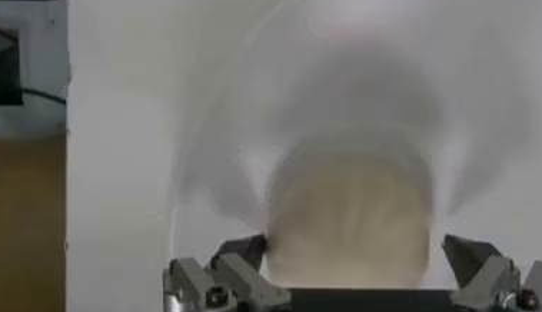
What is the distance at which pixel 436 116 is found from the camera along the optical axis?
0.231 m

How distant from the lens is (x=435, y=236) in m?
0.233

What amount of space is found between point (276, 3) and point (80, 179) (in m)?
0.135

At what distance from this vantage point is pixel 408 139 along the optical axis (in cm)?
23.3

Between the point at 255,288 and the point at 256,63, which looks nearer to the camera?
the point at 255,288

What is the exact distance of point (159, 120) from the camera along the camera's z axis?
0.250 metres

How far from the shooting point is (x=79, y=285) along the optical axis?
0.259 m

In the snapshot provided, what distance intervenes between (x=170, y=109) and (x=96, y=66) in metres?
0.045

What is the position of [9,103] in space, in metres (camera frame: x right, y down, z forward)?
(-0.412, -0.085, 0.802)

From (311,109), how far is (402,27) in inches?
2.44

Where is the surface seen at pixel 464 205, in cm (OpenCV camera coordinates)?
(9.9, 2.6, 23.1)

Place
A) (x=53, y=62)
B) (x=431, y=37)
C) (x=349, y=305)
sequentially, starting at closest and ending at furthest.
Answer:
(x=349, y=305)
(x=431, y=37)
(x=53, y=62)

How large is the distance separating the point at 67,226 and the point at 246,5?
0.482 ft

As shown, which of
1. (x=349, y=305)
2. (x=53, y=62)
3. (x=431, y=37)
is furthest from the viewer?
(x=53, y=62)

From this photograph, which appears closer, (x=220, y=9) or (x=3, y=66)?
(x=220, y=9)

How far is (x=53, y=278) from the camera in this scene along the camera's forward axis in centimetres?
99.7

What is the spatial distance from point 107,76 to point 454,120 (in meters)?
0.180

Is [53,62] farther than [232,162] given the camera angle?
Yes

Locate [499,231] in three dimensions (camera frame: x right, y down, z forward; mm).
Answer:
(118, 39, 229)

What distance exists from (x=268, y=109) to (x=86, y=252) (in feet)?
0.392

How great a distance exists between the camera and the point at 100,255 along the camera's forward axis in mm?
256

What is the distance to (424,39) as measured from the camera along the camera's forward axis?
227 mm

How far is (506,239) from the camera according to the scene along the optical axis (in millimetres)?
229
